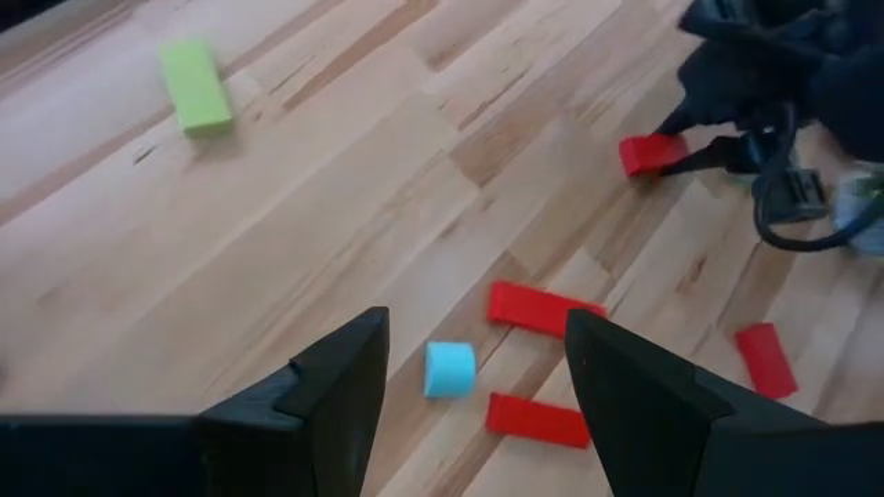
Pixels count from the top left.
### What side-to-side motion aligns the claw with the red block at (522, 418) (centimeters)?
4.2 centimeters right

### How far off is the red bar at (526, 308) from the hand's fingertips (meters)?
0.217 meters

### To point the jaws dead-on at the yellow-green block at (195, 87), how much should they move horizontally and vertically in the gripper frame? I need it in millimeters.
169 millimeters left, 58 millimeters up

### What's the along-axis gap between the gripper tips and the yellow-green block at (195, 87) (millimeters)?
204 millimeters

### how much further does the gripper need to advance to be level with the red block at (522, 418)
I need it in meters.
0.149 meters

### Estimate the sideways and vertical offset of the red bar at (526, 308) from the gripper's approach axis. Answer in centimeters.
4.8 centimeters right, 9.1 centimeters down

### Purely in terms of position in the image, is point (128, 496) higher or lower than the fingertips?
lower

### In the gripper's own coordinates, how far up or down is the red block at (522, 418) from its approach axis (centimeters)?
15.3 centimeters down

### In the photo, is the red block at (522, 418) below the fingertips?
yes

